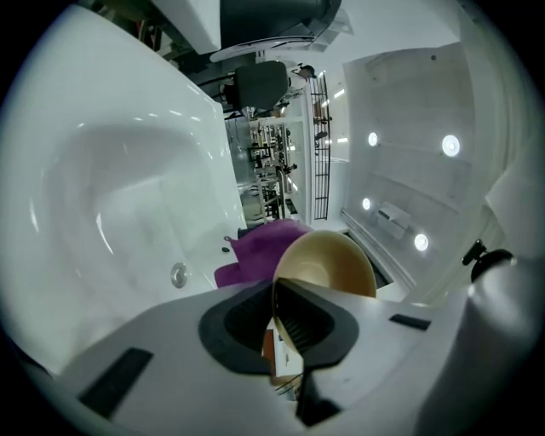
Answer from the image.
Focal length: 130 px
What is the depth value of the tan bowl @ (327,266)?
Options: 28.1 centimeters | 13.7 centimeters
13.7 centimeters
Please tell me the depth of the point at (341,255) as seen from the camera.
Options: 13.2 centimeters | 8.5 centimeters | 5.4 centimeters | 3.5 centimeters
13.2 centimeters
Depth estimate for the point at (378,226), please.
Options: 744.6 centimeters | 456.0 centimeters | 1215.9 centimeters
456.0 centimeters
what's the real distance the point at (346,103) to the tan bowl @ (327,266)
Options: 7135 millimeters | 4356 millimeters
7135 millimeters
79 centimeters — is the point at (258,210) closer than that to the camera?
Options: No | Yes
No
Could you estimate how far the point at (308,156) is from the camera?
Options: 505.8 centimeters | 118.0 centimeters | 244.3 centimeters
505.8 centimeters
